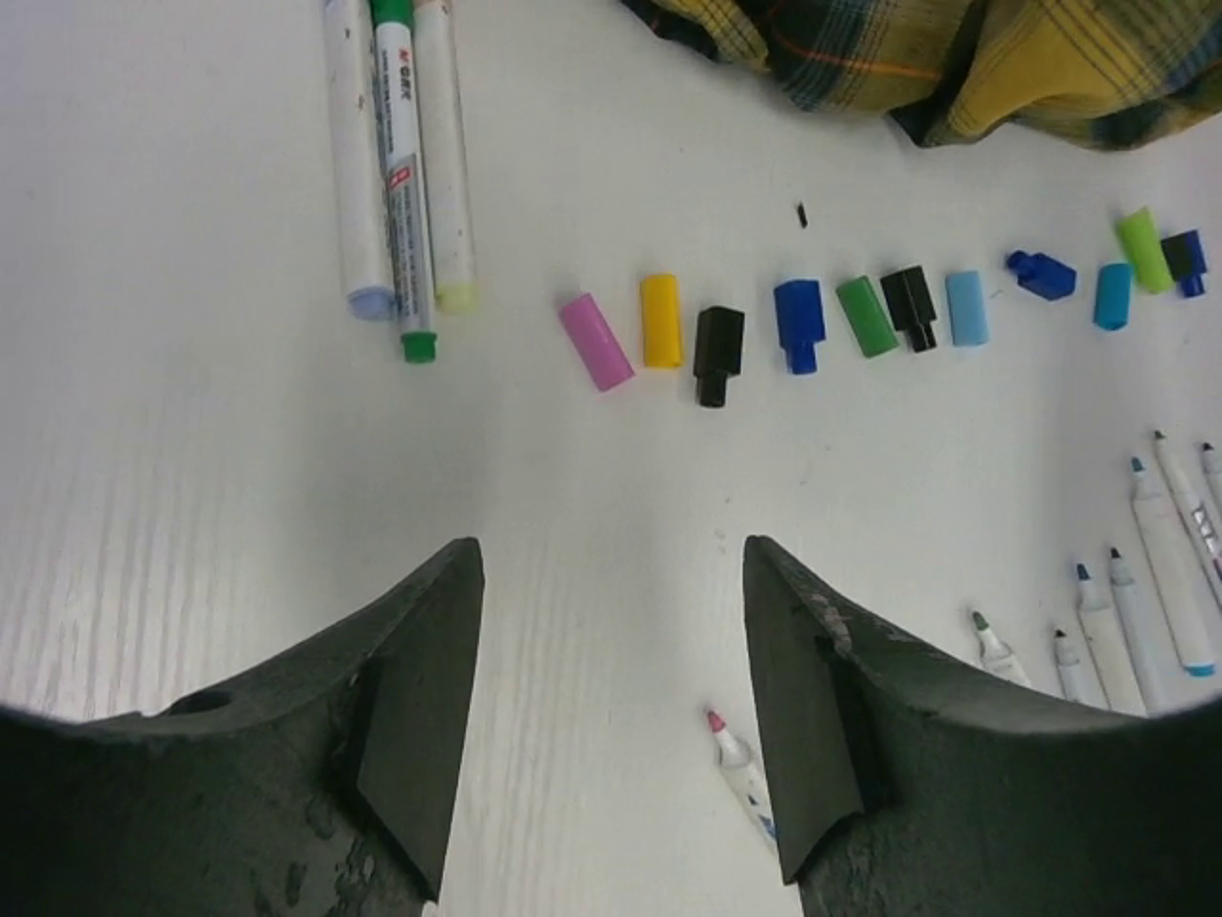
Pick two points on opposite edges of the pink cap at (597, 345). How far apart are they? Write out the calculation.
True span: about 3.0 cm
Edges: (573, 302), (618, 384)
Span in the image = sqrt((618 - 573)^2 + (384 - 302)^2) = 94 px
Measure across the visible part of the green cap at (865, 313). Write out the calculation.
True span: about 2.9 cm
Edges: (852, 281), (882, 352)
Span in the image = sqrt((882 - 852)^2 + (352 - 281)^2) = 77 px
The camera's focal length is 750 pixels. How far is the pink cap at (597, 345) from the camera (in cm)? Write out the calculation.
Depth = focal length * true span / span in the image = 750 * 3.0 / 94 = 23.9 cm
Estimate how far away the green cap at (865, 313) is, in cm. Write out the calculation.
Depth = focal length * true span / span in the image = 750 * 2.9 / 77 = 28.2 cm
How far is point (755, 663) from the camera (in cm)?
13.3
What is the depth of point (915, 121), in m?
0.294
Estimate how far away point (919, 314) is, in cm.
29.1
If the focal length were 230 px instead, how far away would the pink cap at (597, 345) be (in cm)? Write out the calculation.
Depth = focal length * true span / span in the image = 230 * 3.0 / 94 = 7.3 cm
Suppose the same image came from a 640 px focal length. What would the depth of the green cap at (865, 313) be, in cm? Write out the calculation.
Depth = focal length * true span / span in the image = 640 * 2.9 / 77 = 24.1 cm
